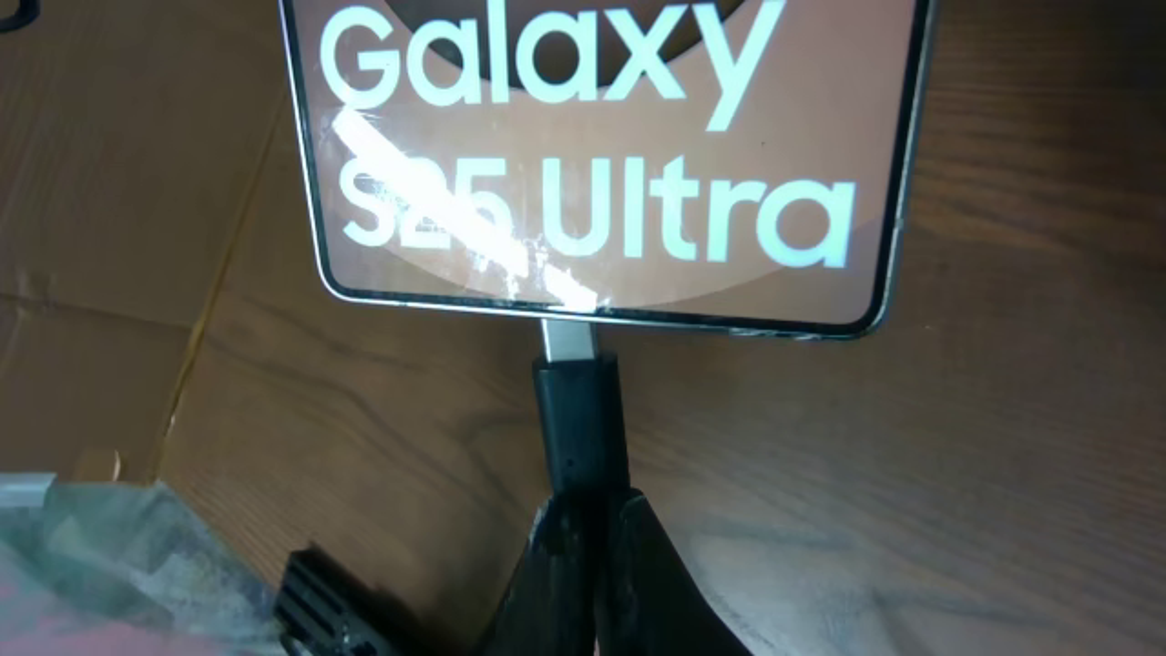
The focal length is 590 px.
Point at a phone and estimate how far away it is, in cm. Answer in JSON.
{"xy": [596, 161], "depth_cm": 7.0}
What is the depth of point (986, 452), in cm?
30.1
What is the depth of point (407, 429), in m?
0.534
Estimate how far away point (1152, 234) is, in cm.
28.4
